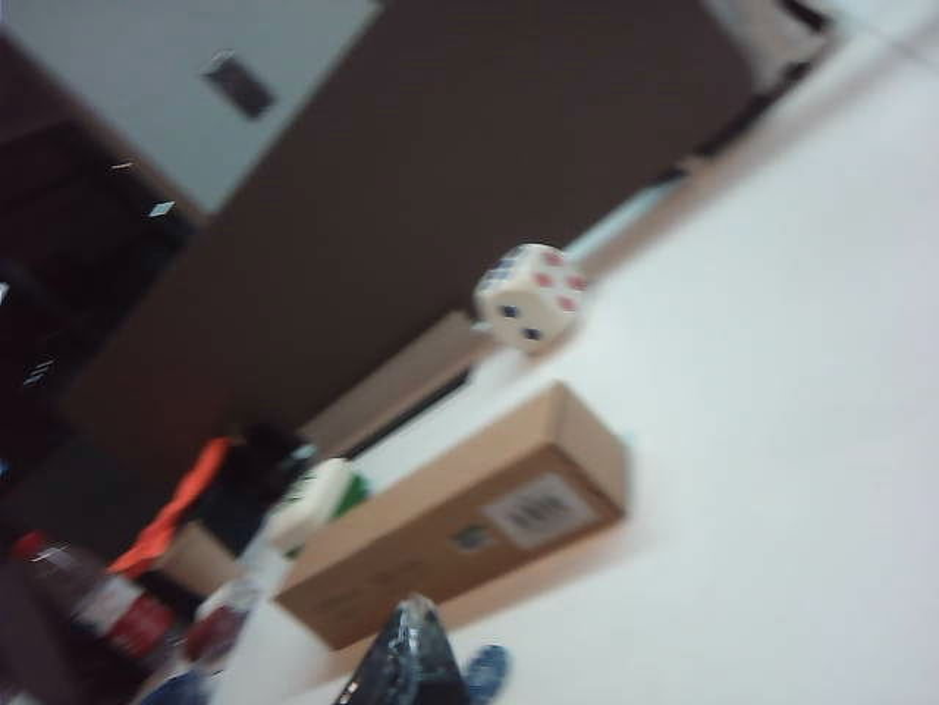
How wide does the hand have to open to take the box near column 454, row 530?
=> 9.0 cm
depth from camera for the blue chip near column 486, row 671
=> 37.7 cm
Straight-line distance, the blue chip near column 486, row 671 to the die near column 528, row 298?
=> 34.6 cm
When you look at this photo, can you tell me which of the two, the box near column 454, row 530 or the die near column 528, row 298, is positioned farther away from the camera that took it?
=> the die
